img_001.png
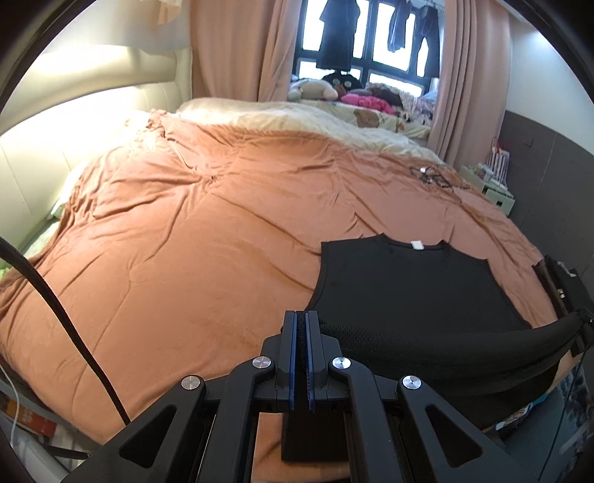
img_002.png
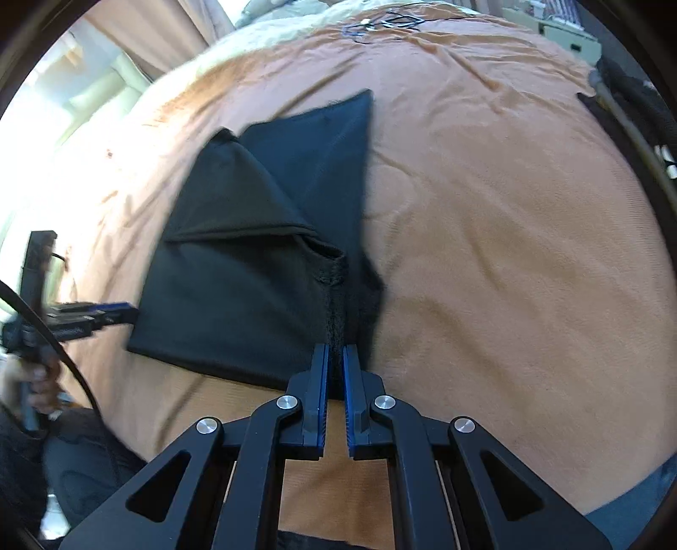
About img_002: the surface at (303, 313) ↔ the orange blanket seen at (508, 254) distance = 15.5 cm.
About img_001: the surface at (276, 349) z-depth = 8.5 cm.
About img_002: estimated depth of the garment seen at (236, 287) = 22.9 cm.
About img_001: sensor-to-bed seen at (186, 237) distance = 42.4 cm.
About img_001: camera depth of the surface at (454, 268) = 40.7 cm.
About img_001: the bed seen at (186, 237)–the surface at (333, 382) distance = 43.7 cm.
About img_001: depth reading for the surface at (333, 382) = 6.7 cm.
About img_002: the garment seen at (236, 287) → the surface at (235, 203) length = 10.0 cm.
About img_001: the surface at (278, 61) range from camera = 108.8 cm.
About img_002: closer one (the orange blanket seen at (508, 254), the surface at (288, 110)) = The orange blanket seen at (508, 254).
